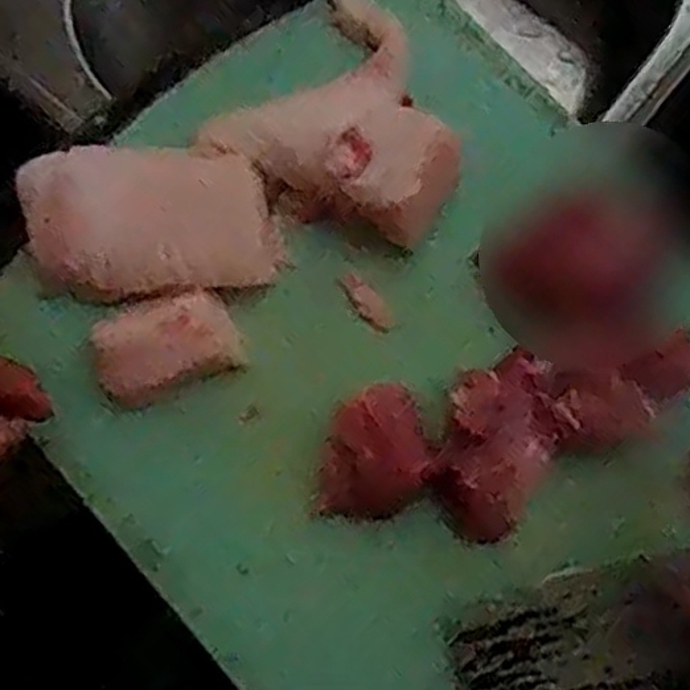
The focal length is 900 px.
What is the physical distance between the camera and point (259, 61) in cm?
44.3

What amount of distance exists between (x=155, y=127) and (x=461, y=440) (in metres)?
0.215

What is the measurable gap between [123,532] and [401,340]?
15.8cm

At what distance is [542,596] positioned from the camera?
16.17 inches

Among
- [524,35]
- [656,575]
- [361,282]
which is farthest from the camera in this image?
[524,35]

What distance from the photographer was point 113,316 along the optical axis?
43.6cm

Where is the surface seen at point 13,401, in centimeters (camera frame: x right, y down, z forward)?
(-13.8, 2.3, 39.2)

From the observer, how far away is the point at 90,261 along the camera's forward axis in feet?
1.439

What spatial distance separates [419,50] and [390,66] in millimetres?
17

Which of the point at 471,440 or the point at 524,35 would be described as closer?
the point at 471,440

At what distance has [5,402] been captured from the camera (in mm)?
390

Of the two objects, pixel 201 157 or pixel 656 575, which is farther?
pixel 201 157

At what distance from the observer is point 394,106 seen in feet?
1.430

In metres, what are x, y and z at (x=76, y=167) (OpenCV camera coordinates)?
(-0.131, -0.087, 0.444)

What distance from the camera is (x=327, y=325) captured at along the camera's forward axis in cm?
43.4

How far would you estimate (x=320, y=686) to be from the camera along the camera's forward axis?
16.61 inches

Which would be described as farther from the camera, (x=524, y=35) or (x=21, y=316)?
(x=524, y=35)

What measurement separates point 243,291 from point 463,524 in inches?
5.89

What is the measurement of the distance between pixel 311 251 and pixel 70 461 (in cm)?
15.0

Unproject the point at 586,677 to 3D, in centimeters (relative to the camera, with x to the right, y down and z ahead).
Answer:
(10.7, 14.6, 40.2)

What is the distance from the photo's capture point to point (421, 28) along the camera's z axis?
1.446 feet

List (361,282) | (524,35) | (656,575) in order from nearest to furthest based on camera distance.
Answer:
(656,575) < (361,282) < (524,35)

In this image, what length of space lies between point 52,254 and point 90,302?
0.029 meters
